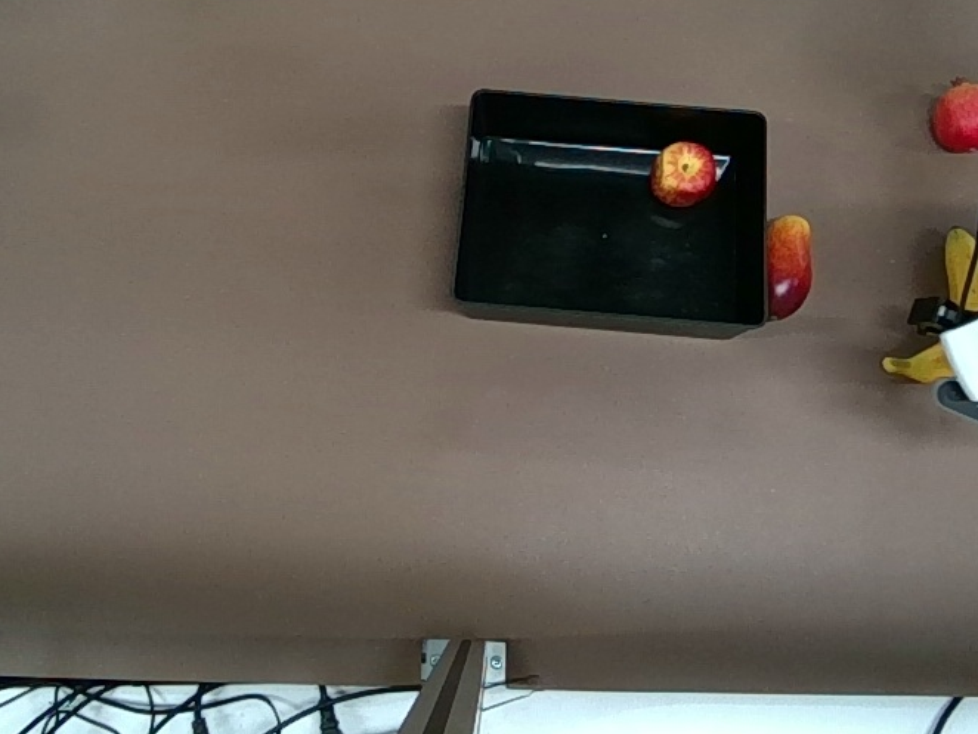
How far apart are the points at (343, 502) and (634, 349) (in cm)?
35.5
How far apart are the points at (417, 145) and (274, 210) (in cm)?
18.4
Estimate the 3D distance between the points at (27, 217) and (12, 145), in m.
0.095
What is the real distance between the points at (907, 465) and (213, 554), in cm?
73.7
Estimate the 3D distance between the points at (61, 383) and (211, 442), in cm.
18.1
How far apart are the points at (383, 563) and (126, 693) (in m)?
0.282
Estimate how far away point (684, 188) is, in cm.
106.8
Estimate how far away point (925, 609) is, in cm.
98.0
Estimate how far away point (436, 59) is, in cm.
118.4
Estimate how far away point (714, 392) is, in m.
1.052
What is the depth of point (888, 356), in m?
1.052
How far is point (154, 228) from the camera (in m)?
1.111
